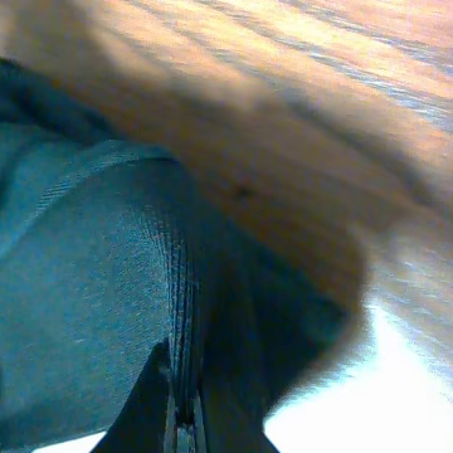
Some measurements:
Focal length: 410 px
Only counting the approach direction, the dark cloth at pixel (49, 253) is forward of the fingertip plane by 3.8 centimetres.
The horizontal and vertical correction to target the dark cloth at pixel (49, 253) is 4.0 centimetres left and 1.1 centimetres up.
